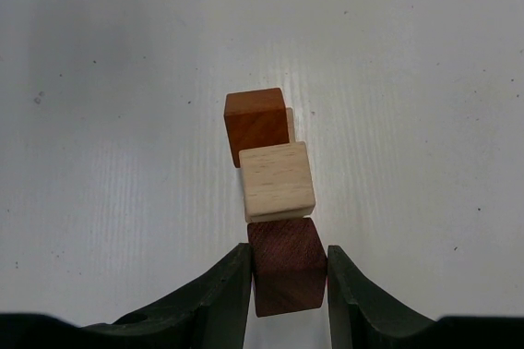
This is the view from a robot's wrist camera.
With fingers that open to 7 cm, is the pale beige block at <275, 172> too wide for the gripper to close around it? Answer yes or no. Answer: No.
Against the pale beige block at <275, 172>, is the dark brown block at <288, 250> down or up in the picture? Answer: down
